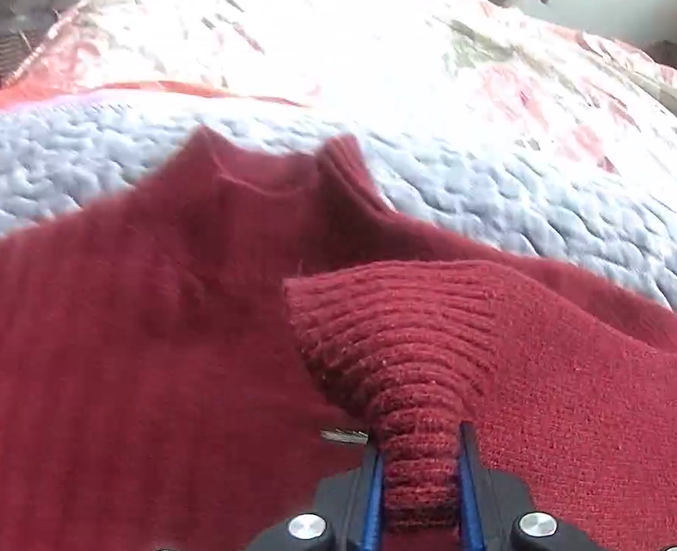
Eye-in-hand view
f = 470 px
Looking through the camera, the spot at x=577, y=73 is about 814 mm away.
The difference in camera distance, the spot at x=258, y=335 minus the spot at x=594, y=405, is 86 mm.
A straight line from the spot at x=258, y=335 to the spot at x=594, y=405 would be 156 mm long.
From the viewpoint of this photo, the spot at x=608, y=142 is 706 mm away.
